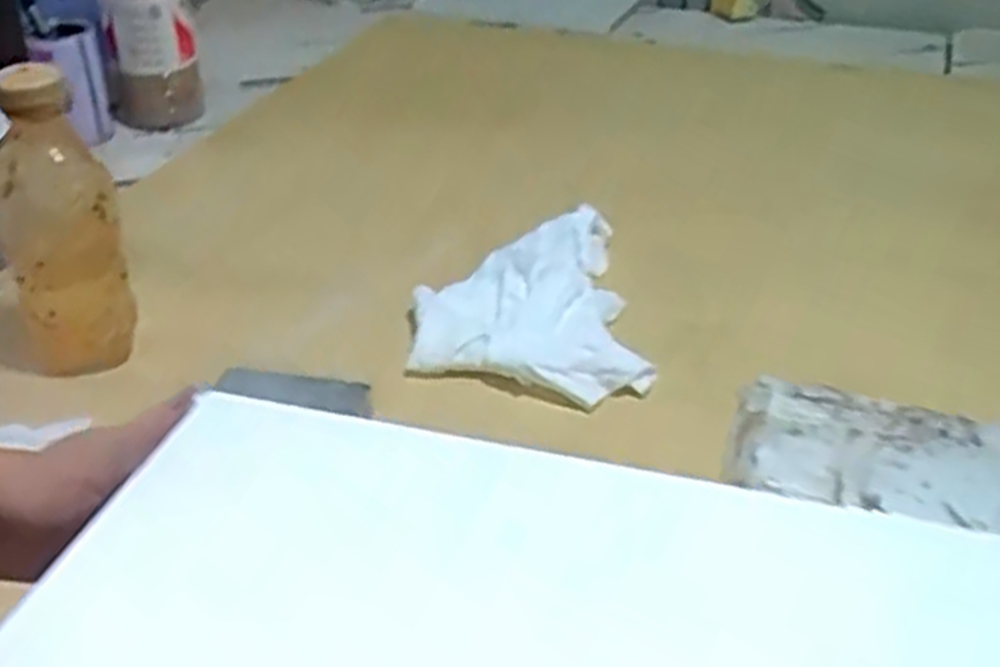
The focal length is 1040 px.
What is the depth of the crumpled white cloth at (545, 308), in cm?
74.1
